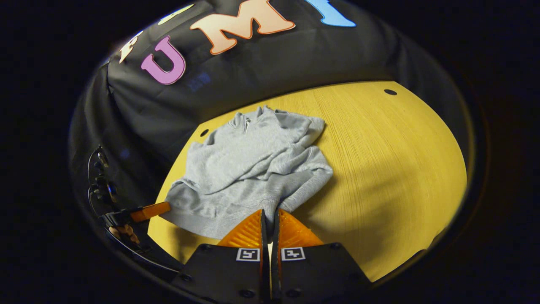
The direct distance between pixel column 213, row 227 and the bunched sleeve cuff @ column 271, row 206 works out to 0.185 m.
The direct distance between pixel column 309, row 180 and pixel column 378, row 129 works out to 0.256 m.
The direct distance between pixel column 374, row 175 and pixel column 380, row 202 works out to 0.062 m.
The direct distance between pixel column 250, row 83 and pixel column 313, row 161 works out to 0.460 m.
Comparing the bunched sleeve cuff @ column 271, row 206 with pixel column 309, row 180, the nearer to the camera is the bunched sleeve cuff @ column 271, row 206.
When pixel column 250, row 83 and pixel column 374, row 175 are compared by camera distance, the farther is pixel column 250, row 83.
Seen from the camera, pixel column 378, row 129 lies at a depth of 0.260 m.
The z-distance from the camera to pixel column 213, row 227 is 0.232 m.
